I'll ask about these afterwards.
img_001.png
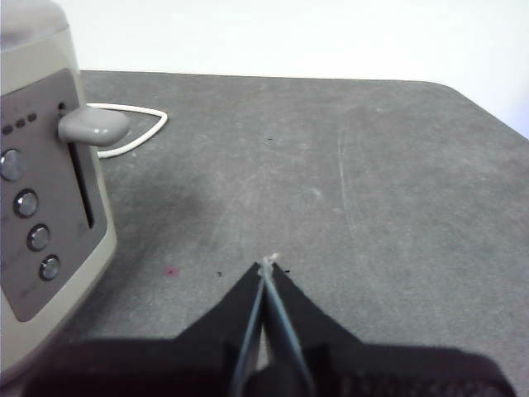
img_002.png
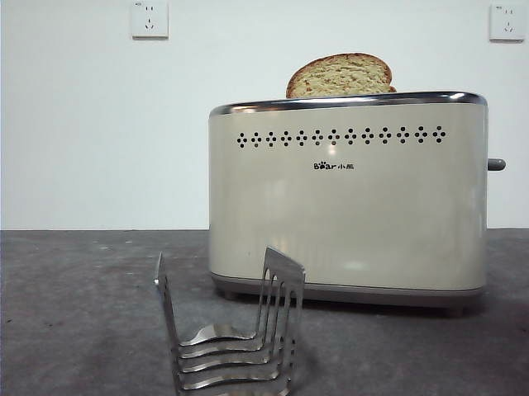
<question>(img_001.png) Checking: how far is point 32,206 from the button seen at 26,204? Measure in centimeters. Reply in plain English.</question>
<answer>In the real scene, point 32,206 and the button seen at 26,204 are separated by 0.4 cm, point to point.</answer>
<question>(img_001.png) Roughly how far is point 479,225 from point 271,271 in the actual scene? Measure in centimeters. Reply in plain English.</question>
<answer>Point 271,271 lies at a distance from point 479,225 of about 31.3 cm.</answer>
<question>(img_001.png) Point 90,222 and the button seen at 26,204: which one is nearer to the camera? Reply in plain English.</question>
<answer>Comparing point 90,222 and the button seen at 26,204, the smaller distance from the camera belongs to the button seen at 26,204.</answer>
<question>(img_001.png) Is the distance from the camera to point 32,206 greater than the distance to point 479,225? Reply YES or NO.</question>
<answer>NO</answer>
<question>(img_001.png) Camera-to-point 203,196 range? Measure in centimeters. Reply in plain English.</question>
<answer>The range from the camera to point 203,196 is 37.9 cm.</answer>
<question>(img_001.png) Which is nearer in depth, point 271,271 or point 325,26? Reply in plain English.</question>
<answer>Of point 325,26 and point 271,271, the one nearer the lens is point 271,271.</answer>
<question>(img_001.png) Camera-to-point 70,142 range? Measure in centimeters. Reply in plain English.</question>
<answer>Along the camera's viewing axis, point 70,142 is 19.1 cm out.</answer>
